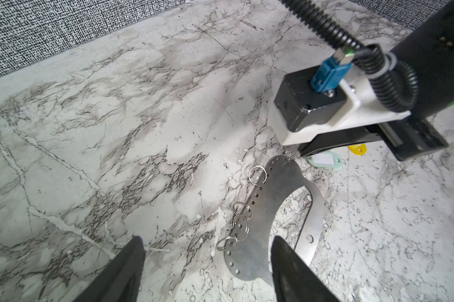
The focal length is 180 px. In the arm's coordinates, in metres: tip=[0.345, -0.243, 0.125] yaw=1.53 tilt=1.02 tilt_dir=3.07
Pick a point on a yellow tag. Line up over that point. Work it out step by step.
Yellow tag: at (356, 151)
Spot straight below the gripper: (199, 256)
Error right in the image ≈ 0.223 m
Error up in the image ≈ 0.119 m
Image right, in the arm's axes = (cos(yaw), sin(yaw)) = (cos(1.53), sin(1.53)) = (0.041, 0.999)
Image up, in the arm's axes = (-sin(yaw), cos(yaw)) = (-0.999, 0.041)
Move = error right × image right + error up × image up = 0.223 × (0.041, 0.999) + 0.119 × (-0.999, 0.041) = (-0.110, 0.228) m
Target = tip + move = (0.345, -0.243) + (-0.110, 0.228) = (0.235, -0.015) m
Distance to move = √((-0.110)² + 0.228²) = 0.253 m
Lined up before moving (within 0.02 m)? 0.253 ≥ 0.02, so no
